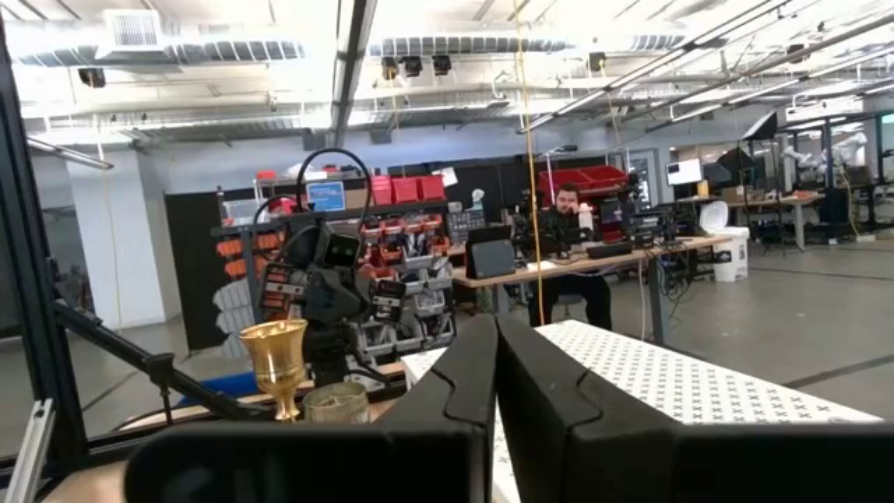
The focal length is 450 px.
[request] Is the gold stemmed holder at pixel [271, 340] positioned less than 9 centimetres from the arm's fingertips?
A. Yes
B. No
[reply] B. No
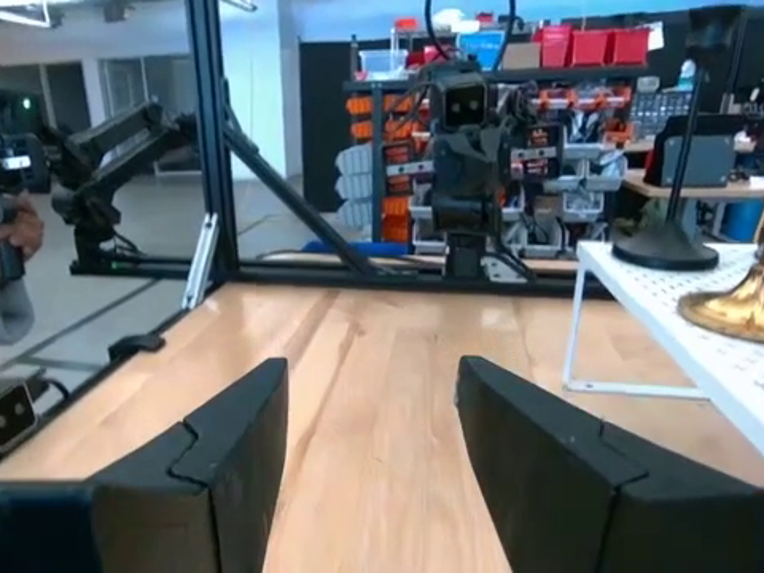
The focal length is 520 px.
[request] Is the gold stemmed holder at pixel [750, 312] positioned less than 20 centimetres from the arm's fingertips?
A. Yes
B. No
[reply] B. No
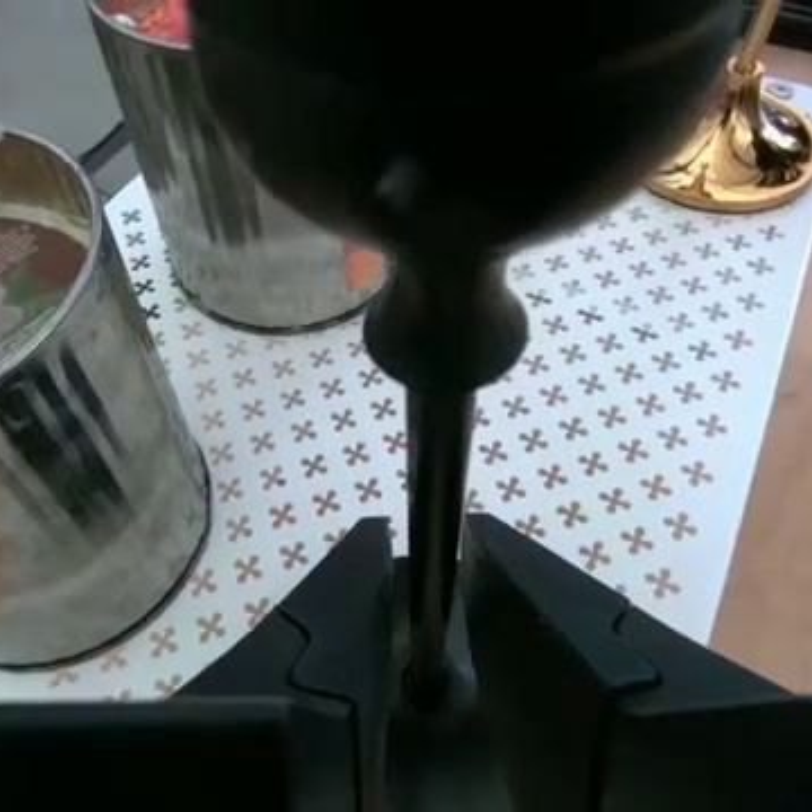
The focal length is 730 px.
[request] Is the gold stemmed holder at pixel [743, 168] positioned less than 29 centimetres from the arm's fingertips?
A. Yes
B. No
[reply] A. Yes
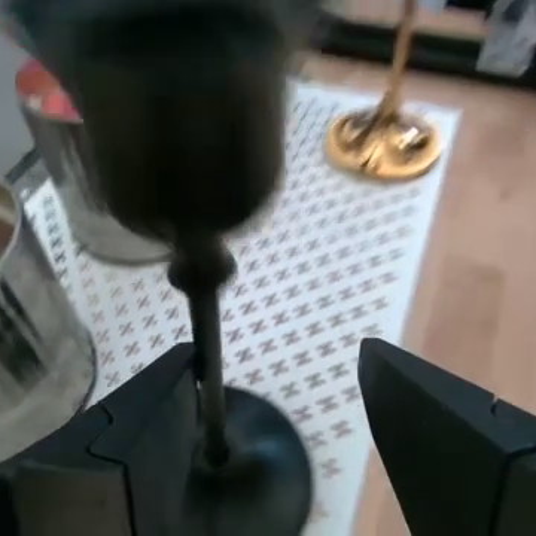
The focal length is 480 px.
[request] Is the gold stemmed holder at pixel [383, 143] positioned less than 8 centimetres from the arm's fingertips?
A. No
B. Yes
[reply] A. No
